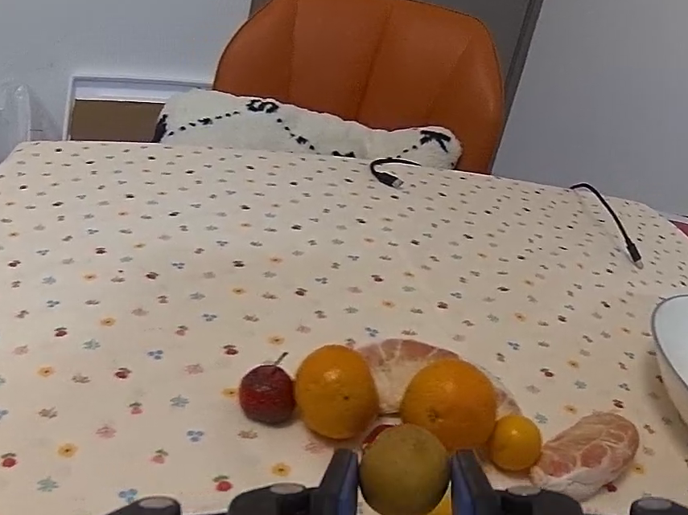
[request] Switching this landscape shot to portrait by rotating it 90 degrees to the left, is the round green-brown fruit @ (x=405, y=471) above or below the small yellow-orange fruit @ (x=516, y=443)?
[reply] below
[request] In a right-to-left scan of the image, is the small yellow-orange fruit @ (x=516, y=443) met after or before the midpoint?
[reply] before
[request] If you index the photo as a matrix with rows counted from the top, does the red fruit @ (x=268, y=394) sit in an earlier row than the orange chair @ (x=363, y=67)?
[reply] no
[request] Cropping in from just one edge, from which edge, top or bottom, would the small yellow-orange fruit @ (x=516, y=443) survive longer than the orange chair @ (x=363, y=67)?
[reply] top
